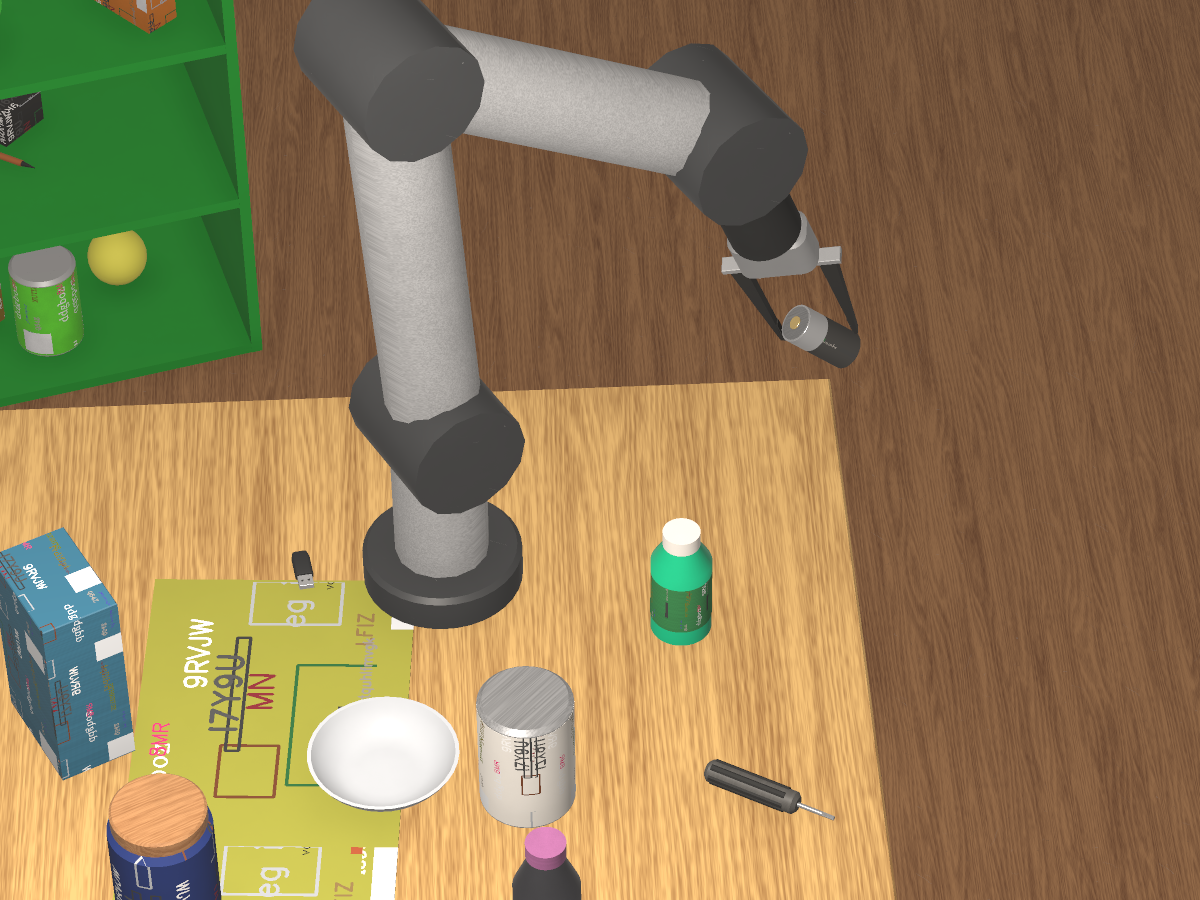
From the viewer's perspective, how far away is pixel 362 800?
10.694ft

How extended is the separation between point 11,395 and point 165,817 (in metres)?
1.677

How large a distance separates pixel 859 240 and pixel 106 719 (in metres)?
1.795

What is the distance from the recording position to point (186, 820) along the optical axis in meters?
3.056

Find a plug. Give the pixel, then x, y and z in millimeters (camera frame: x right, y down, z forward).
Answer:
(303,569), at (-241, 97, 3440)

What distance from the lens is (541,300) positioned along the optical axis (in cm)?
479.5

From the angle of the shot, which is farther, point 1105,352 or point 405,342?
point 1105,352

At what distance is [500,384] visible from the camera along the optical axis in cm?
469.3

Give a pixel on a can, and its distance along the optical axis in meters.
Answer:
(526, 746), 3.179 meters

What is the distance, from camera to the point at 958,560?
4488 mm

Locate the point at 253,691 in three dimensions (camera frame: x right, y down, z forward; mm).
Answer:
(-274, 191, 3351)

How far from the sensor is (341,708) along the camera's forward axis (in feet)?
10.831

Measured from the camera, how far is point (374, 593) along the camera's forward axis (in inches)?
134.18

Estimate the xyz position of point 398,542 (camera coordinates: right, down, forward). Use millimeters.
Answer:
(-161, 74, 3396)

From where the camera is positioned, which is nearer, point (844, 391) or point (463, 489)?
point (463, 489)

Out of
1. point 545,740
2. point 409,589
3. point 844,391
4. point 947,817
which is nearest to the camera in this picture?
point 545,740

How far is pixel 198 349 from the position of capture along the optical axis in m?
4.721

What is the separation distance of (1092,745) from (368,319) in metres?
1.003

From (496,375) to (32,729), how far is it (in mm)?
1461
